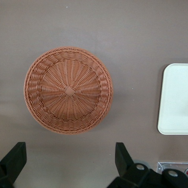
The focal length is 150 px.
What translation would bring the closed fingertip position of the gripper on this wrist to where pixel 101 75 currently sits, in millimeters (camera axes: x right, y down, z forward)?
(48, -115, 349)

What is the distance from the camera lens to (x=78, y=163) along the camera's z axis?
1.986 ft

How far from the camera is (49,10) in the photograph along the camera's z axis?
0.495 meters

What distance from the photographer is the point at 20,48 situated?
0.510m

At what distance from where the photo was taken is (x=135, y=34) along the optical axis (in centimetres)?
52.7

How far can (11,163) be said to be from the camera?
112 mm

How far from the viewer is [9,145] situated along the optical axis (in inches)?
22.58

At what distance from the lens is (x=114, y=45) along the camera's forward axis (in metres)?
0.529

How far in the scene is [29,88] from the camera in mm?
490

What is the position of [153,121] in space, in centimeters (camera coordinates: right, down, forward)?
(22.5, 10.6, 59.0)

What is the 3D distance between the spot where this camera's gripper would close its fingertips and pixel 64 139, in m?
0.449

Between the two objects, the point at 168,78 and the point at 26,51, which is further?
the point at 168,78

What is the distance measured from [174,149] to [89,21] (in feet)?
1.897

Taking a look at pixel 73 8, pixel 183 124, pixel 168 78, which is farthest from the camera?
pixel 183 124

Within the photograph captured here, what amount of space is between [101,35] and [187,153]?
0.565 m

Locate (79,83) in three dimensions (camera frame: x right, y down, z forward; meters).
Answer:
(-0.052, -0.038, 0.534)

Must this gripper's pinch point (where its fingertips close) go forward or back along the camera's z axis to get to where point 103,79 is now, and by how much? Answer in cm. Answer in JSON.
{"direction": "forward", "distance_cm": 35.2}

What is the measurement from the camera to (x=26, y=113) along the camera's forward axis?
1.817 feet

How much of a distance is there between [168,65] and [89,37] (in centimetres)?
29.4

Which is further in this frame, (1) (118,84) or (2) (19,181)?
(2) (19,181)

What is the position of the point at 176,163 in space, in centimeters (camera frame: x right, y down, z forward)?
(33.2, 27.8, 62.8)

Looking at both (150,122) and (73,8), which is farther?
(150,122)

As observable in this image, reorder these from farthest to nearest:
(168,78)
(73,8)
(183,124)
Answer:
(183,124), (168,78), (73,8)

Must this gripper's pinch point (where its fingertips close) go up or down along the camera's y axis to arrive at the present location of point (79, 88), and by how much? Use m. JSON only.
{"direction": "up", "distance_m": 0.075}

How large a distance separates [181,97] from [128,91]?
19.6 cm

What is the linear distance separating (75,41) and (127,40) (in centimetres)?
17.6

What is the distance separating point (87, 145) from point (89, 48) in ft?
1.204
